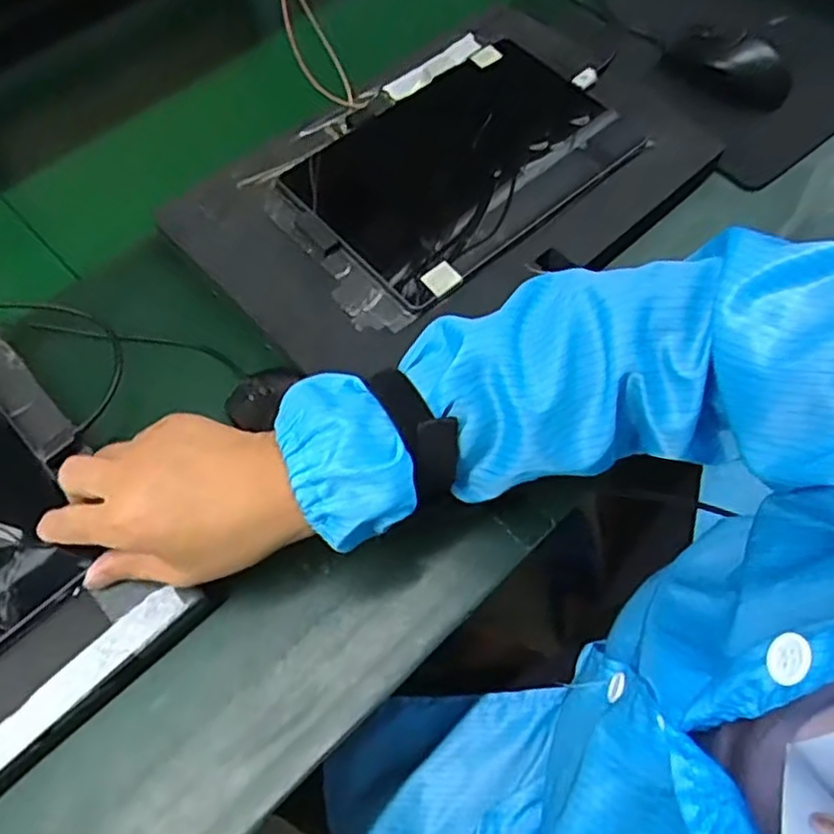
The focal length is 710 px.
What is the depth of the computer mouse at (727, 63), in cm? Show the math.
Edge pixels: (666, 47), (785, 98)
Physical span ≈ 12.2 cm
Span in pixels = sqrt((785 - 666)^2 + (98 - 47)^2) = 129 px
Distance from the camera = focal length * physical span / span in pixels = 710 * 12.2 / 129 = 67.1 cm
